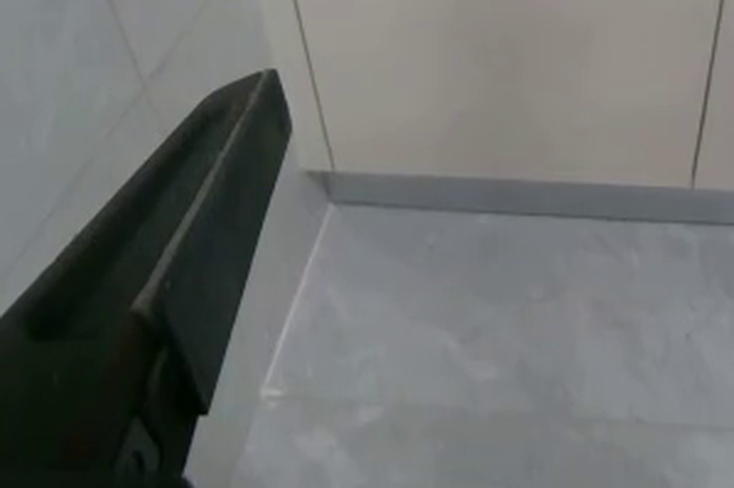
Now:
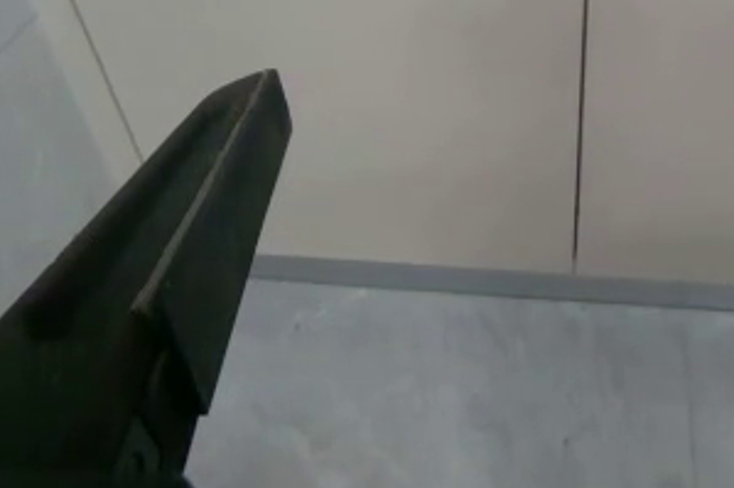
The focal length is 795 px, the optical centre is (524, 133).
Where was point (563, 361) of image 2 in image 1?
[676, 271]
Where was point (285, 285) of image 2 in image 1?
[414, 212]
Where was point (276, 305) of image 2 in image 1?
[409, 227]
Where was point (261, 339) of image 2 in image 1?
[400, 255]
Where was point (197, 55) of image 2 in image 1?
out of view
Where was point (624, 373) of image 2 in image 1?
[733, 281]
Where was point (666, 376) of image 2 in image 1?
out of view
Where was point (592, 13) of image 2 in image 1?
out of view
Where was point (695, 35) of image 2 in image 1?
out of view
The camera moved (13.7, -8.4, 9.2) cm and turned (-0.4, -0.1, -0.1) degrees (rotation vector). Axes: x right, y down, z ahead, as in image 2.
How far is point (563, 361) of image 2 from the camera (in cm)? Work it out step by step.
Match in image 1: (676, 271)
Lens distortion: small
Without the rotation = (676, 271) rotated by (0.4, 0.1, 0.1) degrees = (677, 266)
Shift in x = 677 - 563 = 114 px
Pixels from centre = 677 - 524 = 153 px
Depth = (focal length * move right - pixels from centre * move ahead) / shift = (795 * 13.7 - 153 * 9.2) / 114 = (10891.5 - 1407.6) / 114 = 9483.9 / 114 = 83.2 cm
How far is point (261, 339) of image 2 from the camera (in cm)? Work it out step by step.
Match in image 1: (400, 255)
Lens distortion: small
Without the rotation = (400, 255) rotated by (0.4, 0.1, 0.1) degrees = (401, 249)
Shift in x = 401 - 261 = 140 px
Pixels from centre = 401 - 524 = -123 px
Depth = (focal length * move right - pixels from centre * move ahead) / shift = (795 * 13.7 - (-123) * 9.2) / 140 = (10891.5 - (-1131.6)) / 140 = 12023.1 / 140 = 85.9 cm
